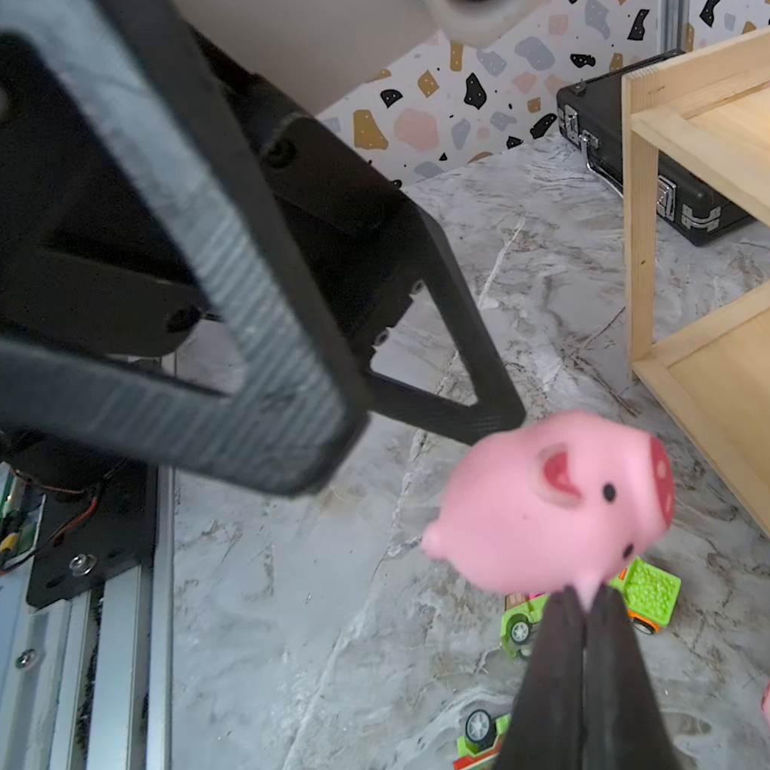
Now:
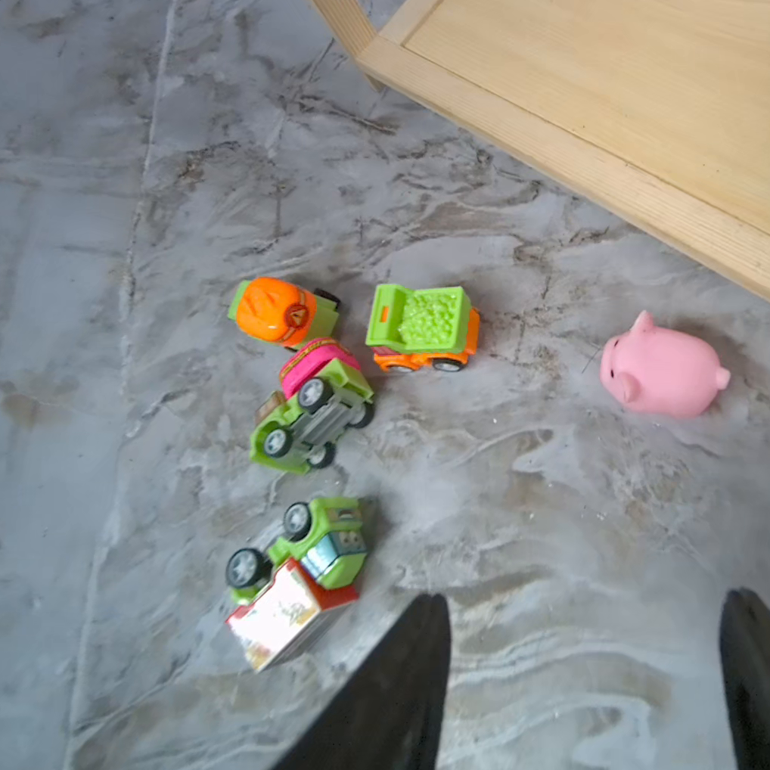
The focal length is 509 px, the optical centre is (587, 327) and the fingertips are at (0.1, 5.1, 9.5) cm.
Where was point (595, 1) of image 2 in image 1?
out of view
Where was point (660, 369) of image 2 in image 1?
out of view
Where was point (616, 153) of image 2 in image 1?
out of view
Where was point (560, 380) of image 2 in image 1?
[724, 684]
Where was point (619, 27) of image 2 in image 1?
out of view
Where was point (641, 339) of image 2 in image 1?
out of view
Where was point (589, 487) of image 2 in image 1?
out of view
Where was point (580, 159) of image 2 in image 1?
out of view
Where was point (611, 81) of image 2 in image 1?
out of view
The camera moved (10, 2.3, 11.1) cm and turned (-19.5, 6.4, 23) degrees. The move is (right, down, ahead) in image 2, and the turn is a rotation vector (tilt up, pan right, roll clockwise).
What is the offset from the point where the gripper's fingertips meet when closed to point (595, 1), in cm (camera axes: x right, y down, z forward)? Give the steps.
In image 1: out of view, so can't triangulate
Depth by eye ≈ 25.9 cm
Right of the camera ≈ 0.4 cm
Down from the camera ≈ -15.5 cm
Offset = (right, down, depth) - fingertips = (0.4, -15.5, 25.9) - (0.1, 5.1, 9.5) = (0.3, -20.6, 16.4) cm
Would the fingertips close on that exact spot? no
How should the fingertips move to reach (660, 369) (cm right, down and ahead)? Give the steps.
In image 1: out of view, so can't triangulate
Depth by eye ≈ 18.5 cm
Right of the camera = (x - centre x) * depth / focal length = (660 - 587) * 18.5 / 509 = 2.7 cm
Down from the camera = (y - centre y) * depth / focal length = (369 - 327) * 18.5 / 509 = 1.5 cm
Offset = (right, down, depth) - fingertips = (2.7, 1.5, 18.5) - (0.1, 5.1, 9.5) = (2.6, -3.6, 9.0) cm
Would the fingertips close on that exact spot? no
